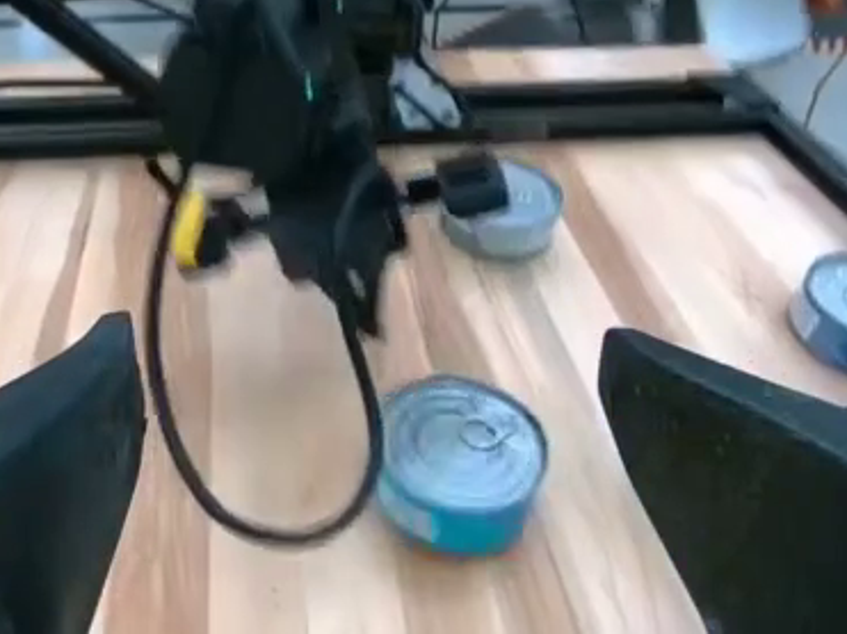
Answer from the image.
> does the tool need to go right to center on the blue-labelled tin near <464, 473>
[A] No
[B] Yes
B
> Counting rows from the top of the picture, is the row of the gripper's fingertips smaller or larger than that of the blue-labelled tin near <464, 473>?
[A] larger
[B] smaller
B
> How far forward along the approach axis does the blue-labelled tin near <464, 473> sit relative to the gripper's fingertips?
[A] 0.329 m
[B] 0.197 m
B
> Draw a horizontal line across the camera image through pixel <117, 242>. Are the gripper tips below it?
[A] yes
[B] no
A
